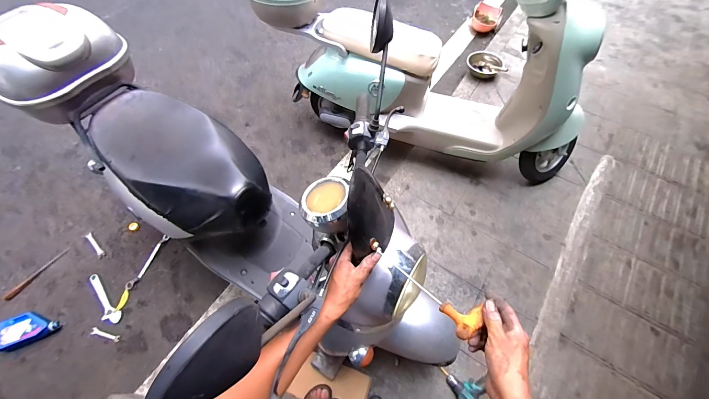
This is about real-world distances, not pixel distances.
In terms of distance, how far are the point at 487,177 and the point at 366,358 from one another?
1.318 metres

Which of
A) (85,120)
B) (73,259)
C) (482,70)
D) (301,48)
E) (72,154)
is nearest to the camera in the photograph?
(85,120)

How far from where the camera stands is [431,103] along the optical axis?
5.616ft

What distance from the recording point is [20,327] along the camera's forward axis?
4.261 ft

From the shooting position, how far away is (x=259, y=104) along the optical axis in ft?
6.845

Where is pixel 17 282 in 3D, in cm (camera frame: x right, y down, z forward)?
(-161.0, 39.6, 145.7)

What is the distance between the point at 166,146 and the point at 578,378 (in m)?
1.815

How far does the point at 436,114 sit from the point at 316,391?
1446 mm

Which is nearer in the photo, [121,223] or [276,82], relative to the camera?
[121,223]

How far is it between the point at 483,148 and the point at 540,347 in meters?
0.950

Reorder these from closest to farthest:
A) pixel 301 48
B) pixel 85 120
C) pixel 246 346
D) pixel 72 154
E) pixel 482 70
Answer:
pixel 246 346 → pixel 85 120 → pixel 72 154 → pixel 482 70 → pixel 301 48

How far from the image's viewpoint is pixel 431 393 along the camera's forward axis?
4.220 feet

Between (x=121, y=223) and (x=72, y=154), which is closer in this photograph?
(x=121, y=223)

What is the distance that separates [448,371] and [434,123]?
3.894 ft

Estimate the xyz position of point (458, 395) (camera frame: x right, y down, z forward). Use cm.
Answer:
(43.4, 81.6, 127.5)

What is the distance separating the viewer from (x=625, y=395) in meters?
1.279

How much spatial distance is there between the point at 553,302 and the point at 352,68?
146.6 cm

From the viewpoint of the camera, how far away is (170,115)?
3.070 ft

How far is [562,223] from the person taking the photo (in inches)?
64.96

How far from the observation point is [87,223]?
1.652 metres

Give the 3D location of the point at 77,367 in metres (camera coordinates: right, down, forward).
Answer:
(-1.162, 0.704, 1.278)

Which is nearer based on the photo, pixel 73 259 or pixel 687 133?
pixel 73 259

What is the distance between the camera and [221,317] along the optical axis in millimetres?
245
